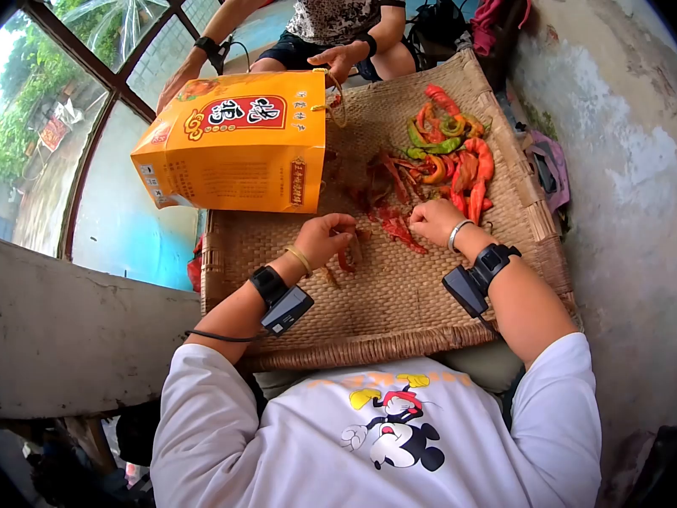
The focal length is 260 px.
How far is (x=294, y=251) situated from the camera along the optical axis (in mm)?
361

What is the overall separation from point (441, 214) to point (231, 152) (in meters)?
0.30

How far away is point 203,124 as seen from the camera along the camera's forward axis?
0.995 feet

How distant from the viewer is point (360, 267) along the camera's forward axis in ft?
1.49

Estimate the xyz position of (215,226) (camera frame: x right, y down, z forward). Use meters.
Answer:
(-0.223, -0.048, 0.435)

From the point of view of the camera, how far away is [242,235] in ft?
1.55

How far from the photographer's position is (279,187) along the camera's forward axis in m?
0.38

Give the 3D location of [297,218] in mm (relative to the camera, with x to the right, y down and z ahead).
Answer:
(-81, -71, 517)

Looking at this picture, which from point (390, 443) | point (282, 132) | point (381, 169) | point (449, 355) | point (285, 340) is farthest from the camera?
point (381, 169)

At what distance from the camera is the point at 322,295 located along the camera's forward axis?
0.47m

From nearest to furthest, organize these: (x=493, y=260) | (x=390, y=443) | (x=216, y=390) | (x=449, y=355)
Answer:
1. (x=390, y=443)
2. (x=216, y=390)
3. (x=493, y=260)
4. (x=449, y=355)

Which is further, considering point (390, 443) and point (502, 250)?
point (502, 250)

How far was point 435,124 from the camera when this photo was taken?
47.9cm

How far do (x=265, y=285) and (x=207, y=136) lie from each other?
22.2 centimetres

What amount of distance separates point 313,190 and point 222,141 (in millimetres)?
153

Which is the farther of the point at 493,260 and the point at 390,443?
the point at 493,260

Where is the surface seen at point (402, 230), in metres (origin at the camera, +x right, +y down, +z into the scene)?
(0.112, -0.039, 0.442)

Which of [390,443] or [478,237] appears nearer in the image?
[390,443]

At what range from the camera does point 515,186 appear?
0.36 m

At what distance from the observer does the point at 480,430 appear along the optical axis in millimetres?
181

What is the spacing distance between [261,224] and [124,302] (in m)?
0.34

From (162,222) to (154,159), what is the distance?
590mm

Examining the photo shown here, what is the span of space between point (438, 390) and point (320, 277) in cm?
28.7
